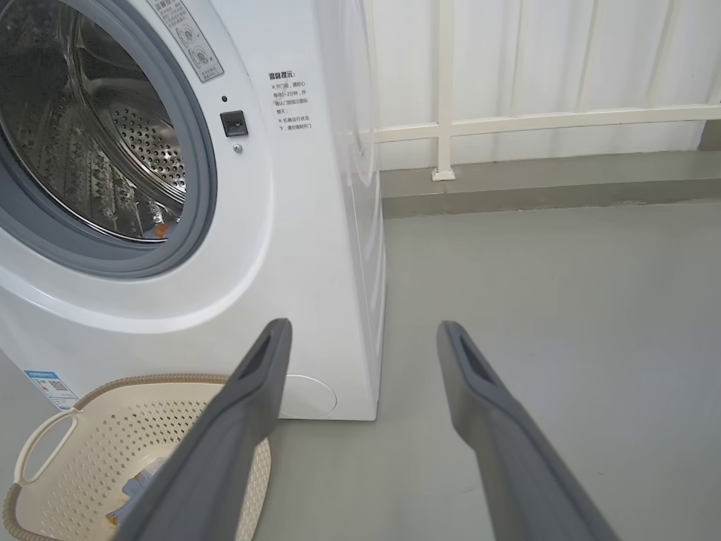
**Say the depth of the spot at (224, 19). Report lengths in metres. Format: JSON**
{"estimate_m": 0.277}

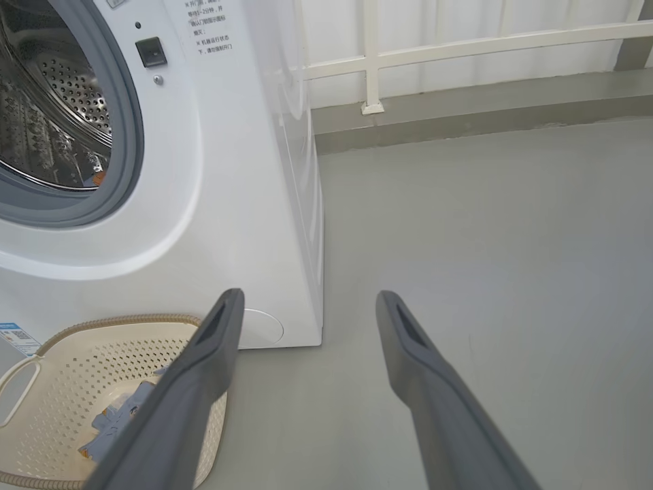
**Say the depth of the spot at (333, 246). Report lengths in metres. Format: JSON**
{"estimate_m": 0.739}

